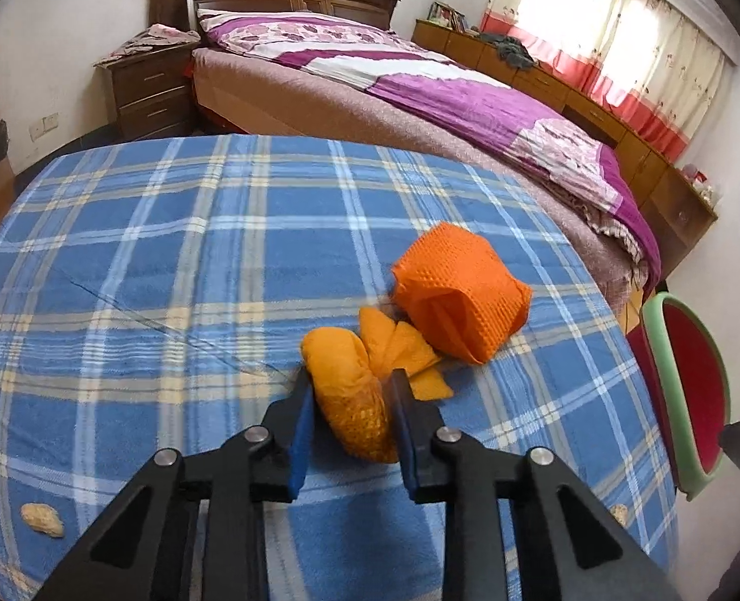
What is the depth value of the spot at pixel (116, 466)?
Answer: approx. 0.080 m
From the camera, how far is the spot at pixel (508, 67)?
Answer: approx. 2.039 m
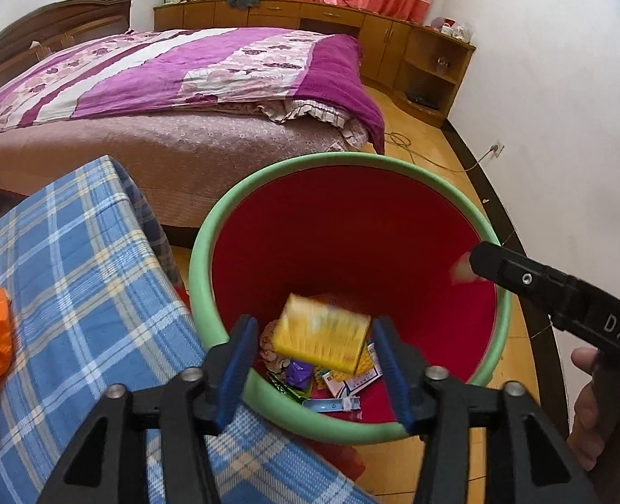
What is the depth value of the spot at pixel (270, 393)?
Answer: approx. 0.120 m
From the camera, how far is the spot at pixel (278, 365)?
Answer: approx. 0.340 m
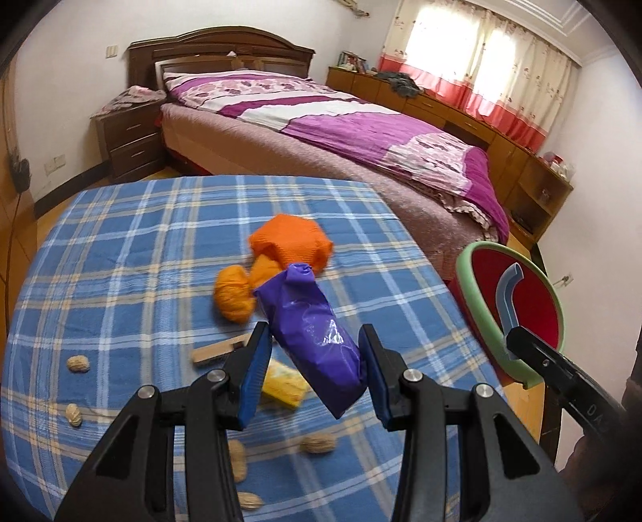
What is the depth value of the spot at pixel (204, 343)?
Answer: approx. 0.183 m
From the camera, how far is the spot at pixel (160, 219)?
Answer: approx. 0.269 m
